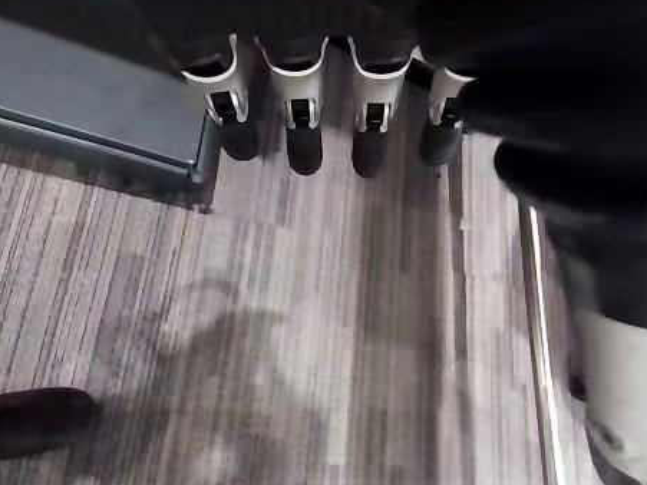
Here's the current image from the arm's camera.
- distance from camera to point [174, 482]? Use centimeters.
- roughly 53.4 cm
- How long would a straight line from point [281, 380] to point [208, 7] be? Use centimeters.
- roughly 58.7 cm
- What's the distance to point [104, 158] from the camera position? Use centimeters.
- roughly 51.1 cm
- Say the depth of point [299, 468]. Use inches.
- roughly 23.2 in
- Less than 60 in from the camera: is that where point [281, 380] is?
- yes
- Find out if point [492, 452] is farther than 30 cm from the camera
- yes
